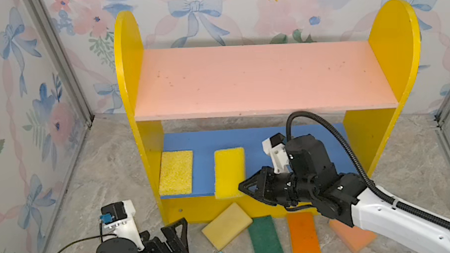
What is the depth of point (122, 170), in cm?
109.4
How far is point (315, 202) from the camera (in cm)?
64.7
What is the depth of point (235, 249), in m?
0.94
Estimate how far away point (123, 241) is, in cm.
54.6
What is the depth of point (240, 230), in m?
0.95
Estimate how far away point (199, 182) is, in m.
0.89
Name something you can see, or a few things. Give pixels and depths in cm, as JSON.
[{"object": "orange scrub sponge", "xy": [304, 229], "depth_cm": 96.2}, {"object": "pale yellow sponge", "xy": [232, 221], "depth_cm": 96.1}, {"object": "pink upper shelf board", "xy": [353, 84], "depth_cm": 88.6}, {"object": "dark green scrub sponge", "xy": [262, 233], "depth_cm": 94.6}]
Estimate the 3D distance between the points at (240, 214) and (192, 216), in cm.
13.0
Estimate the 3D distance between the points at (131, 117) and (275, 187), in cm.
30.0
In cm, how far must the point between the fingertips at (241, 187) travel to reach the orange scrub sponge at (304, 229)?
25.1
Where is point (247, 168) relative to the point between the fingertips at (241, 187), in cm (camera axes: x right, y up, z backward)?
1.4, 4.0, -1.8
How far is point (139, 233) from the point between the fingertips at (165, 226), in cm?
5.0
